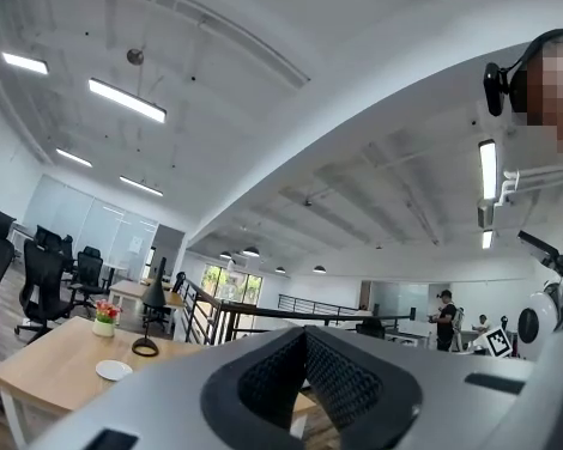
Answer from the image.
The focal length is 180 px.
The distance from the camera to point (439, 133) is 179.9 cm.
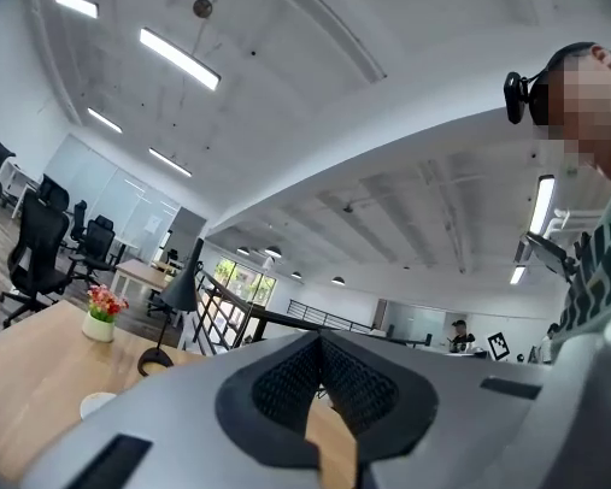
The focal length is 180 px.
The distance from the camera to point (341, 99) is 197.4 cm.
